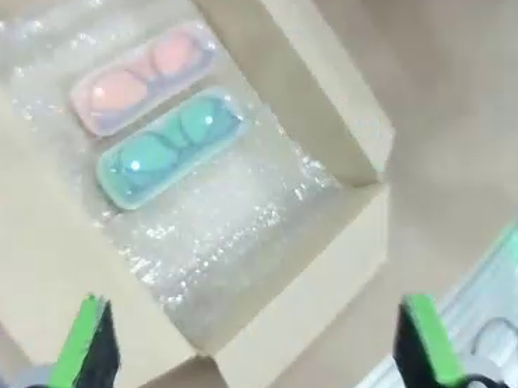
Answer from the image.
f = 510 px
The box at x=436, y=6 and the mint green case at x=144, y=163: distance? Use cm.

53.9

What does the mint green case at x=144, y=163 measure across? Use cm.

5.8

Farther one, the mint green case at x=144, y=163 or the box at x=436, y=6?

box

